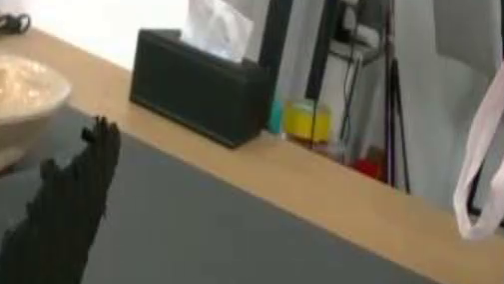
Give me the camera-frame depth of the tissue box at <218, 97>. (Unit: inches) The camera is 29.8 in from the tissue box at <218, 97>.
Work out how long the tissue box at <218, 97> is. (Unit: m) Around 0.230 m, longest side.
